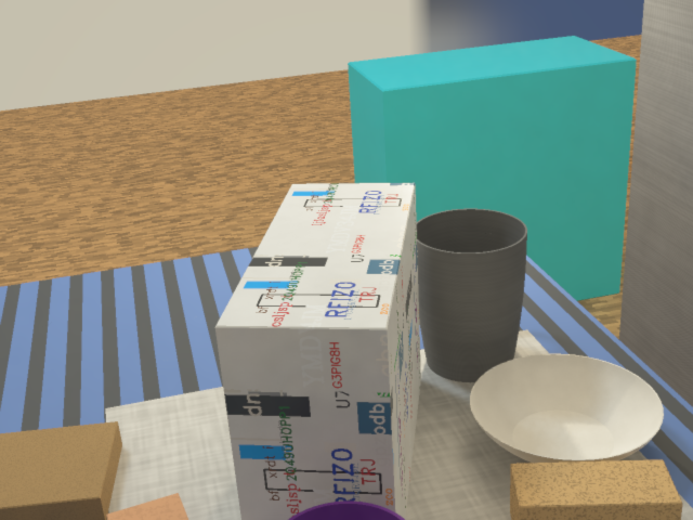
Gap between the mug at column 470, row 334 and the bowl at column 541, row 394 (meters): 0.027
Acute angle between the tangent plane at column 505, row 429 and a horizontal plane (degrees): 39
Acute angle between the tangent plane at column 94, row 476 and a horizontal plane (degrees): 0
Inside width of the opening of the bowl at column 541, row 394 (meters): 0.143
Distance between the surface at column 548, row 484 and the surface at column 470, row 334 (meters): 0.193
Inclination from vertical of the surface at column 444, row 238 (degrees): 2
